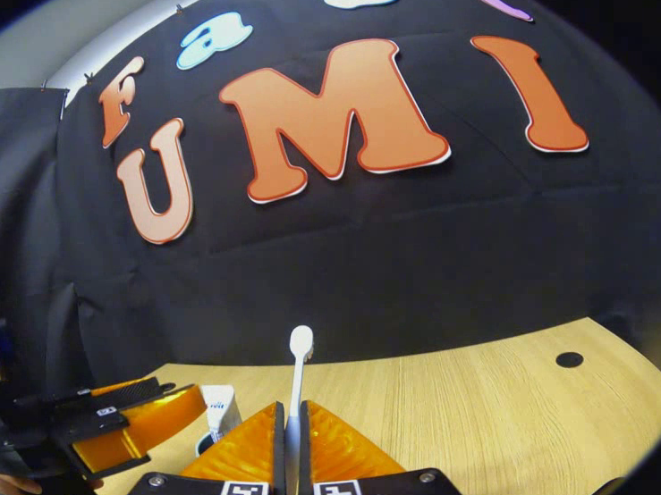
### What's the depth of pixel column 114, row 329 in this frame? Report lengths in cm. Format: JSON
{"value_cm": 65.9}

### What's the depth of pixel column 65, row 162 in this frame? Report lengths in cm. Format: JSON
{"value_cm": 62.3}

### What's the depth of the worktop seen at column 472, row 433 in this frame? Report lengths in cm. Format: JSON
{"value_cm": 24.8}

### What's the depth of pixel column 391, row 306 in this frame? Report lengths in cm. Format: JSON
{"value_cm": 49.8}

